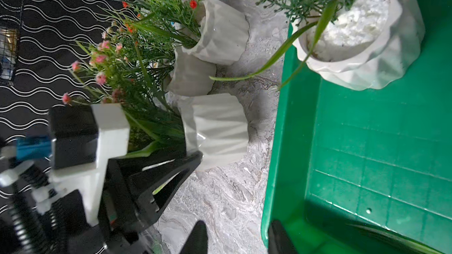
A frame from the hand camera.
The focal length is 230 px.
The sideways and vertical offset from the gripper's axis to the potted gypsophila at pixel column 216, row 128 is 3.1 centimetres left and 5.5 centimetres down.
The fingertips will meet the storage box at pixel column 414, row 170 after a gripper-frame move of 15.2 centimetres right, 4.7 centimetres down and 9.2 centimetres forward.
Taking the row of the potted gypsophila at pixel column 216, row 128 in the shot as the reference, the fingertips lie below it.
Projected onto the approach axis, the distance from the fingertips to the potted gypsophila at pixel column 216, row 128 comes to 16.8 centimetres.
